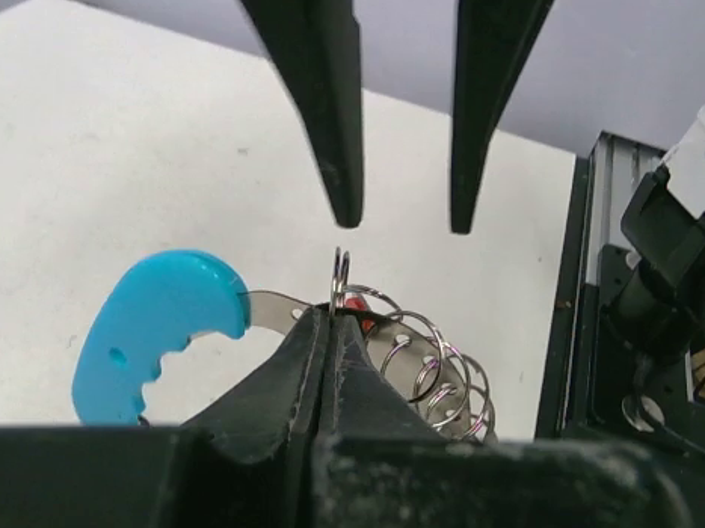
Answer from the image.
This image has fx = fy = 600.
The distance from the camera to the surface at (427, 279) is 49.4cm.
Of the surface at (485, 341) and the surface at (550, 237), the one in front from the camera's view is the surface at (485, 341).
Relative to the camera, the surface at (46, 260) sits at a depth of 45.2cm.
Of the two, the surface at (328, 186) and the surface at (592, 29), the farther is the surface at (592, 29).
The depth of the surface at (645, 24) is 59.8cm.
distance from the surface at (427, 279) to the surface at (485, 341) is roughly 7.2cm
